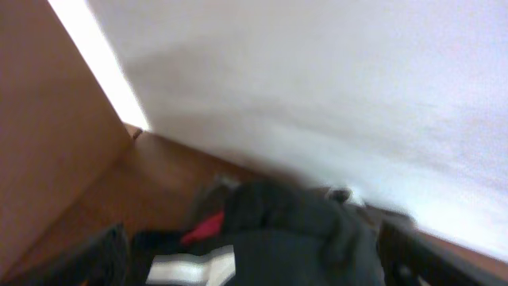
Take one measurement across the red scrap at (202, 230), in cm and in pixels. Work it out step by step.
Physical span ≈ 4.7 cm
Edge pixels: (182, 243), (223, 219)
Span in the image = √((223 − 182)² + (243 − 219)²) = 48 px
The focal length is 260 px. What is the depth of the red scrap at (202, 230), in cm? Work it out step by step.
Distance from the camera = focal length × physical span ÷ span in the image = 260 × 4.7 ÷ 48 = 25.5 cm
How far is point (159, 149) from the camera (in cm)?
42.1
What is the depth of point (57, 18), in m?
0.28
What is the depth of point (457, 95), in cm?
19.0
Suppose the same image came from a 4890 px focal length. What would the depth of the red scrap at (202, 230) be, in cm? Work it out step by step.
Distance from the camera = focal length × physical span ÷ span in the image = 4890 × 4.7 ÷ 48 = 478.8 cm
